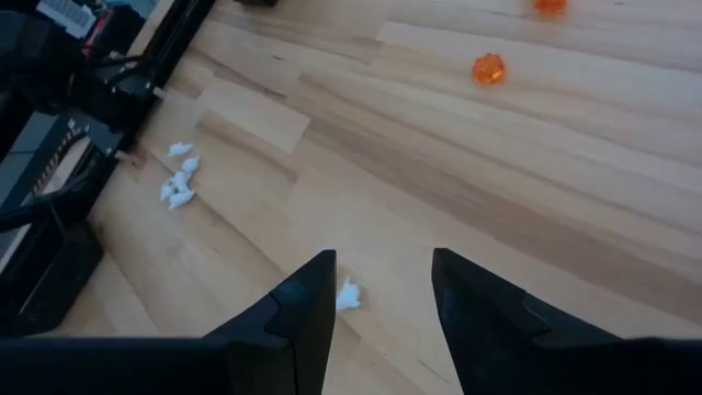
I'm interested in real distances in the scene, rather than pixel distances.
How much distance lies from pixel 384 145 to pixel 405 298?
12.8 centimetres

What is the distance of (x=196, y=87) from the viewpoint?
48.3cm

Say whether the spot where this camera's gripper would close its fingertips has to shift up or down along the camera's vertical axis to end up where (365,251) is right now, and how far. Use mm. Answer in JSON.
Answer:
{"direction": "down", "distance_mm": 22}

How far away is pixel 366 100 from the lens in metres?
0.330

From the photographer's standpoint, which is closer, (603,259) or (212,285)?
(603,259)

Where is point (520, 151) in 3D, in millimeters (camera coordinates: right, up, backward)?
(116, 34, -248)

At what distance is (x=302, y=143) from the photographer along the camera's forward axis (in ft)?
1.160

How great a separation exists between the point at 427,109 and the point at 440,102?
0.038 feet

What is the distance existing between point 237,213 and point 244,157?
0.212ft

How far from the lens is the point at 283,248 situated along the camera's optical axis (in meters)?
0.323

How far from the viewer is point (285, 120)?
1.235 ft

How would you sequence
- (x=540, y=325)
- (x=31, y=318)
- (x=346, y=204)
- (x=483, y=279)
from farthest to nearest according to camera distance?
(x=31, y=318), (x=346, y=204), (x=483, y=279), (x=540, y=325)

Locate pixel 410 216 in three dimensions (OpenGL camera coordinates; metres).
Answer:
(0.043, -0.013, -0.273)

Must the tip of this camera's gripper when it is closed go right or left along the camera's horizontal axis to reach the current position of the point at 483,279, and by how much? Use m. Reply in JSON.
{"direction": "right", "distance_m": 0.020}

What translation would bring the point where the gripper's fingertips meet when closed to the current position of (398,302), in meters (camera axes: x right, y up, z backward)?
(0.021, -0.055, -0.147)

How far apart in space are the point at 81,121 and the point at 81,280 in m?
0.278

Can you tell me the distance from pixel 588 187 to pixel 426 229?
10.7 cm

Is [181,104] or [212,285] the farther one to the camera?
[181,104]

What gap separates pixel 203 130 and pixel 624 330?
449mm

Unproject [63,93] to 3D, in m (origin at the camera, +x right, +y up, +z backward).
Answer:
(-0.365, 0.133, -0.442)

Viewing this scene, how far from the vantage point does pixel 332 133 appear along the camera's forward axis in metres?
0.337

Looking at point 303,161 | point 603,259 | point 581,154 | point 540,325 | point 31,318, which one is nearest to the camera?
point 540,325

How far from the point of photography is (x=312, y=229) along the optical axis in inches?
12.40

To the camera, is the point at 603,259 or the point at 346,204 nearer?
the point at 603,259

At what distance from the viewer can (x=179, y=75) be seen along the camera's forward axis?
0.519 m

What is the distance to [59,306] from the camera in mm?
452

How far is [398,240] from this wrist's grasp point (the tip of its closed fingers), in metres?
0.165
